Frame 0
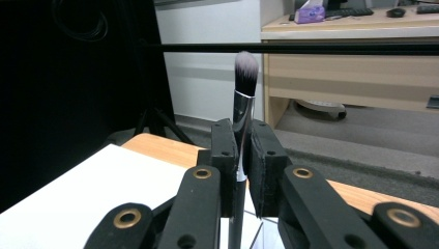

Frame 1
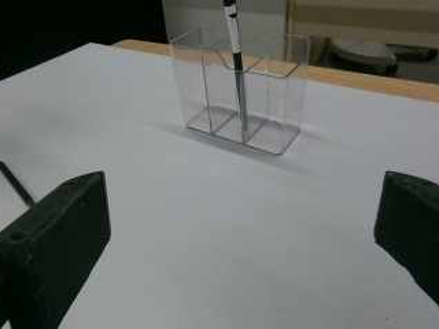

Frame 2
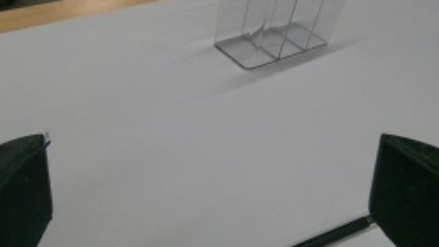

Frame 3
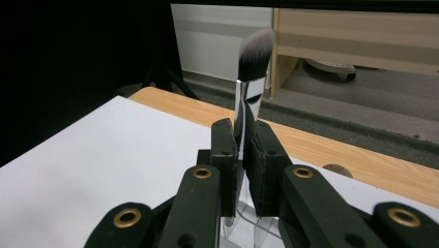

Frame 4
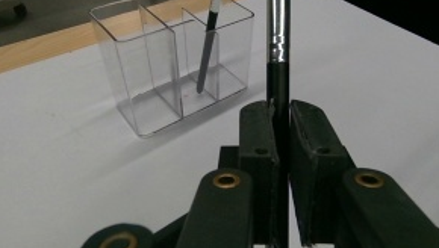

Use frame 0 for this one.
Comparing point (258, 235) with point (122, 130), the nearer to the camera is point (258, 235).
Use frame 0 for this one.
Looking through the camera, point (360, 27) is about one hundred one centimetres away.
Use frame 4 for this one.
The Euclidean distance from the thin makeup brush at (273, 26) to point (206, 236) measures six centimetres.
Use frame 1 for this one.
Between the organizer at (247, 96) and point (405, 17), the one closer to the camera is the organizer at (247, 96).
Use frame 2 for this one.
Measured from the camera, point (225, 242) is twenty-two centimetres away.
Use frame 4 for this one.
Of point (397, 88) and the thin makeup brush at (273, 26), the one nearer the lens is the thin makeup brush at (273, 26).
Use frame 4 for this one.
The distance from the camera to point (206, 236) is five centimetres.
